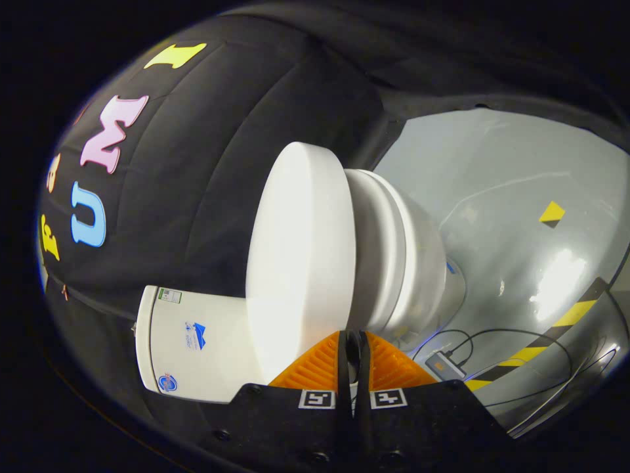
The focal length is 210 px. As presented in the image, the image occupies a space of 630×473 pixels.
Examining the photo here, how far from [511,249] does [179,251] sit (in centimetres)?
113.0

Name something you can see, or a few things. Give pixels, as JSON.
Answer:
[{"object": "seat", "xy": [380, 249]}]

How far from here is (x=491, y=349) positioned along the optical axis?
0.30 meters

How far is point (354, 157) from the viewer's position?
2.835 ft

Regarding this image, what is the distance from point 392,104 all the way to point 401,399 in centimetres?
109.3

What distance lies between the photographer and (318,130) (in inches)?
29.06

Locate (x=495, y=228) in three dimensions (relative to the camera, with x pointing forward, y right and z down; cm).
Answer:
(38.5, 43.1, -2.9)

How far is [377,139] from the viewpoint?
844 millimetres

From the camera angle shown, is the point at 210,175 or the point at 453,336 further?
the point at 210,175

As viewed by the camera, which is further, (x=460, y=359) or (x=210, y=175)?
(x=210, y=175)

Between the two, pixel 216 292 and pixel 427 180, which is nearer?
pixel 427 180

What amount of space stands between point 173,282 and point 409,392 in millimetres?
1092

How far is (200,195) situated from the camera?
2.326ft

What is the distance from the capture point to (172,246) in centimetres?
76.4

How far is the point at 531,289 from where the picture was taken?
0.27 metres

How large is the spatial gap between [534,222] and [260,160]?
0.87 m

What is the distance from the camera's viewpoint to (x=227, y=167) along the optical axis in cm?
69.3

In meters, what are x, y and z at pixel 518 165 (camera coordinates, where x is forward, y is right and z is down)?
(0.335, 0.510, -0.227)
